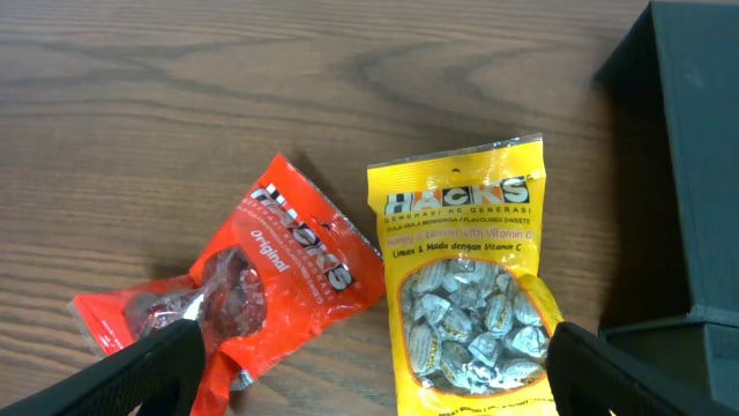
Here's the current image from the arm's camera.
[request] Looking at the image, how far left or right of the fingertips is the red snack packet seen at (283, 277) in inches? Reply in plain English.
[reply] 2.0 in left, approximately.
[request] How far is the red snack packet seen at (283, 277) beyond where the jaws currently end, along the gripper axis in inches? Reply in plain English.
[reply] 4.1 in from the fingertips.
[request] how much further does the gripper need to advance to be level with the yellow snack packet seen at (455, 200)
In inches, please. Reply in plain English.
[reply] About 5.5 in, forward only.
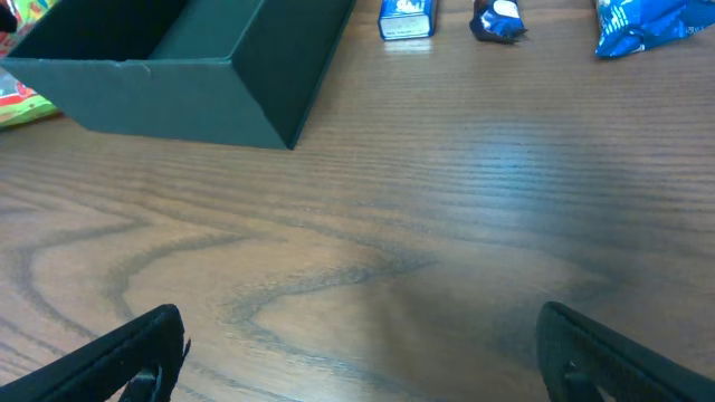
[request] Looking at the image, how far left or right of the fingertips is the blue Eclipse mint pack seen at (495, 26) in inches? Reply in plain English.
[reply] 3.6 in right, approximately.
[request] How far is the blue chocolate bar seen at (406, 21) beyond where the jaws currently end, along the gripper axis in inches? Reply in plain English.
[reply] 8.7 in from the fingertips.
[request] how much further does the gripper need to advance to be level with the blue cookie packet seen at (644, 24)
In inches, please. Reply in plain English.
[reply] About 5.8 in, forward only.
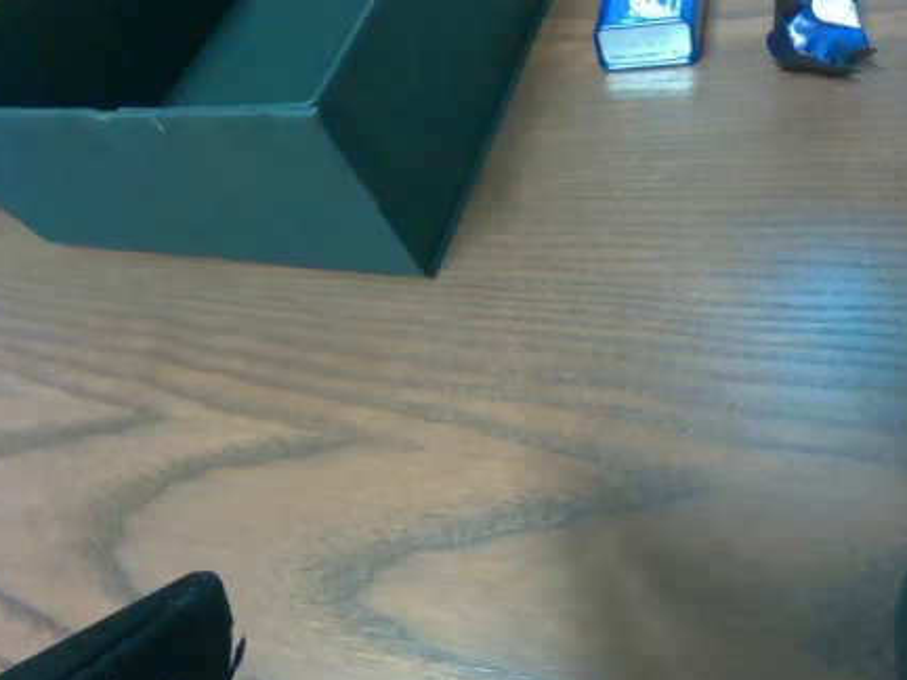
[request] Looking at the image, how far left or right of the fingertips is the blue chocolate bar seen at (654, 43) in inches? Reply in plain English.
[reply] 1.5 in right, approximately.
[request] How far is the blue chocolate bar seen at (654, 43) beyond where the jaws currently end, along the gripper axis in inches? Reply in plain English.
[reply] 8.8 in from the fingertips.
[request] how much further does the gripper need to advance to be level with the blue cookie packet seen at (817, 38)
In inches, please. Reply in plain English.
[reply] About 7.5 in, forward only.
